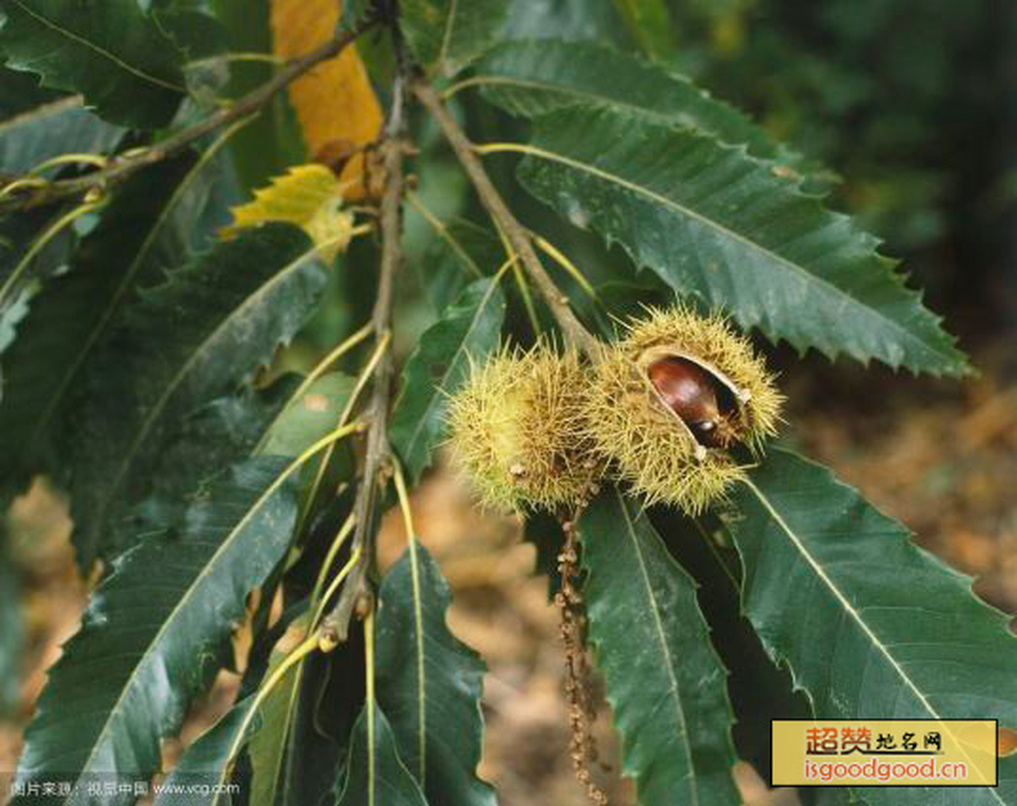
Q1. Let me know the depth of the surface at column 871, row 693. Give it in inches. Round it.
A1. It's 19 inches away.

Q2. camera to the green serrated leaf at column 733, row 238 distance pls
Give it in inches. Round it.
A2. Roughly 22 inches from the viewpoint.

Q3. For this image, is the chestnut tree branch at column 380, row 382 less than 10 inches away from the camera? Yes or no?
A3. no

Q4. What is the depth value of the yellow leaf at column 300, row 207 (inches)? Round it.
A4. Depth: 24 inches.

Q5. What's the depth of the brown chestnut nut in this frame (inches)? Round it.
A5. The camera is 19 inches from the brown chestnut nut.

